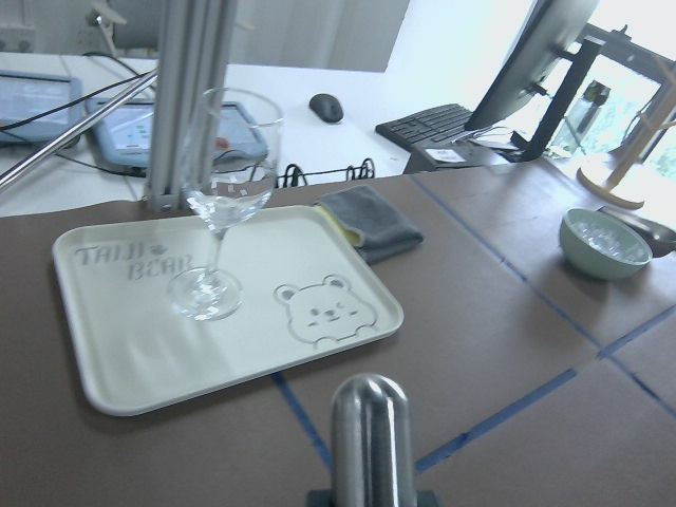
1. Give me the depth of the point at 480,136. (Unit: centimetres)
123.2 cm
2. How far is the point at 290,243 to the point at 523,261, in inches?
13.9 in
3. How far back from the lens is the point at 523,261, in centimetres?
71.8 cm
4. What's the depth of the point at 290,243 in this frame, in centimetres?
58.7 cm
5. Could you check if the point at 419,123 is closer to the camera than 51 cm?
no
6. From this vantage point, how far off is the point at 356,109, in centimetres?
126.3 cm
